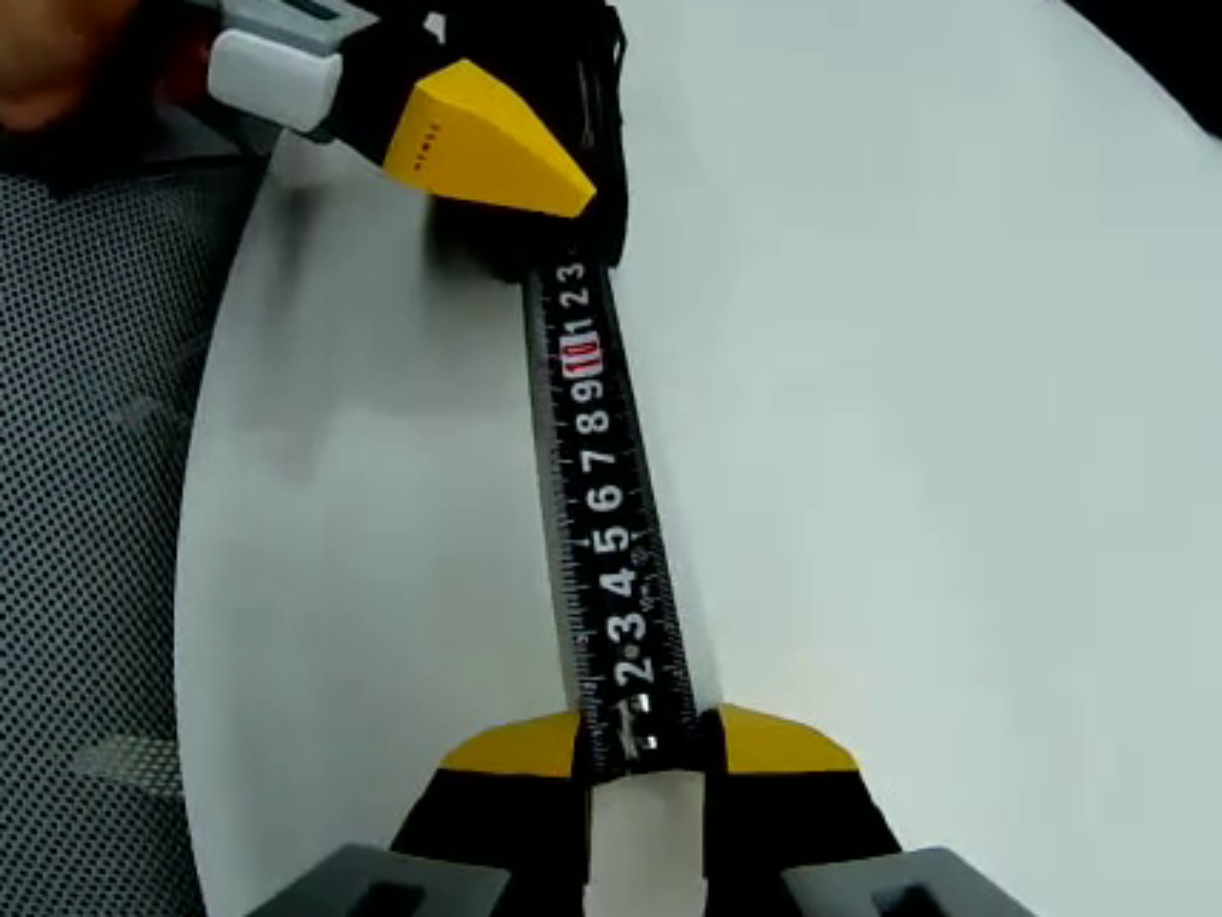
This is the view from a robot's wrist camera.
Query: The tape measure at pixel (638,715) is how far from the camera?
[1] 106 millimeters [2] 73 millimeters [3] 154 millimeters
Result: [1]
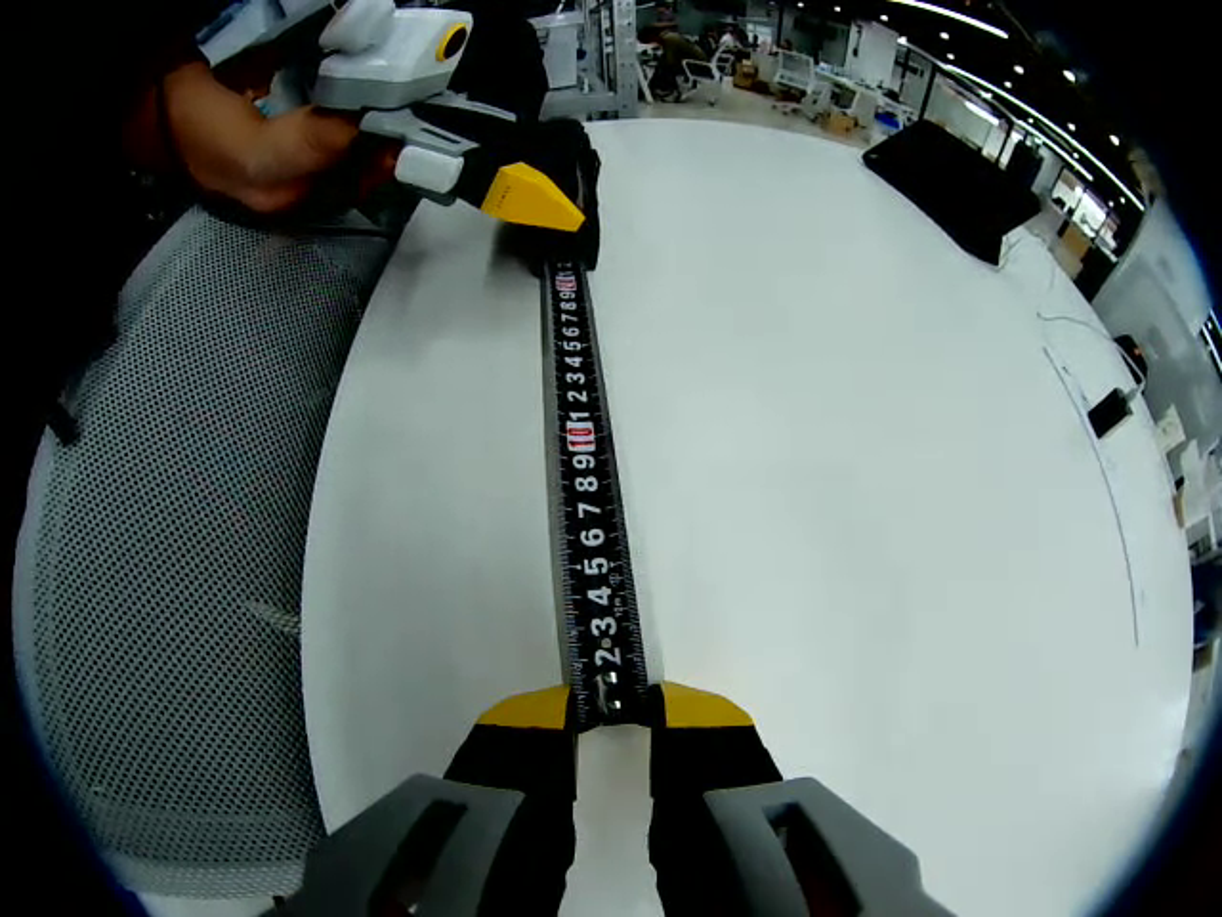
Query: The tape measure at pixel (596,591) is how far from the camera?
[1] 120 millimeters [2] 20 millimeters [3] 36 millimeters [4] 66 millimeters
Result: [1]
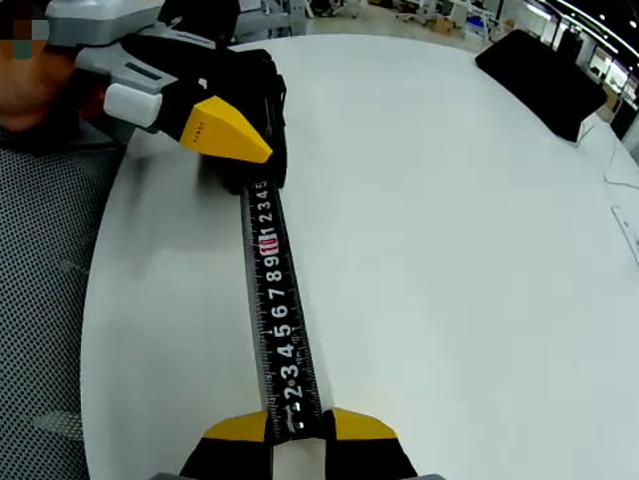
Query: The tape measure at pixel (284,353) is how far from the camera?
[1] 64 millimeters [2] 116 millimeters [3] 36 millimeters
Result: [2]
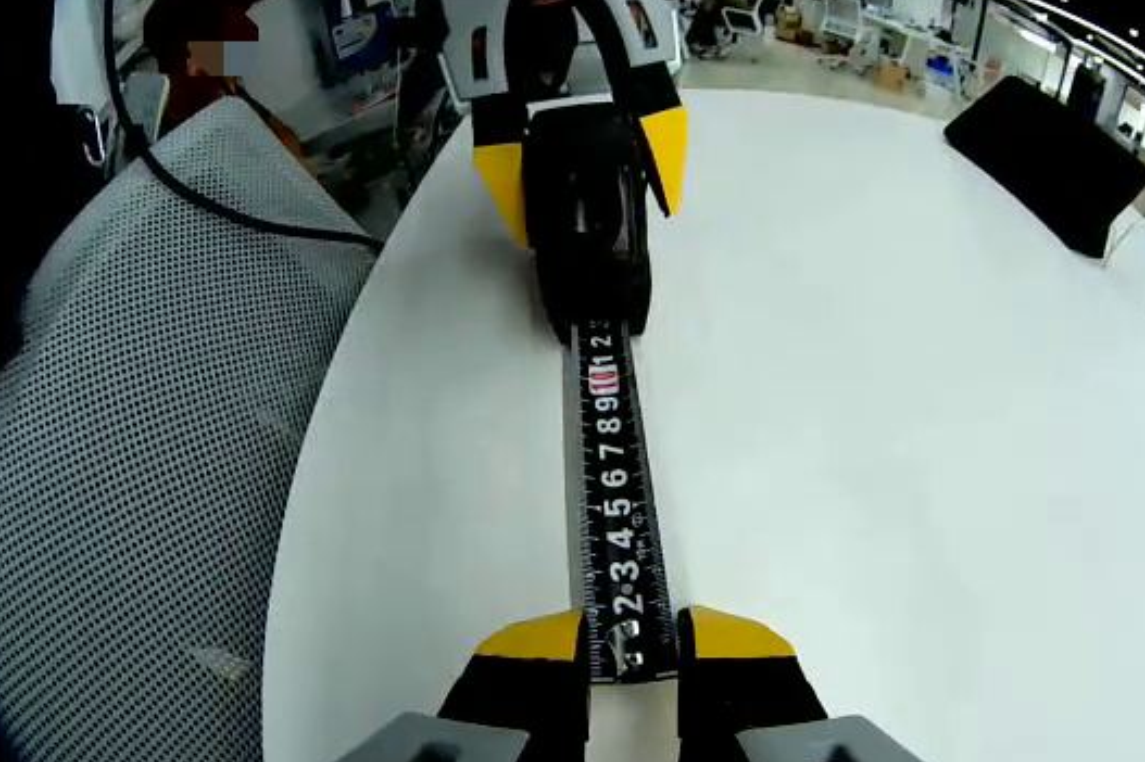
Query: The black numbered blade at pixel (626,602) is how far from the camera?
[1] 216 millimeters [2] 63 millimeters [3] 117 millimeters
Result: [3]
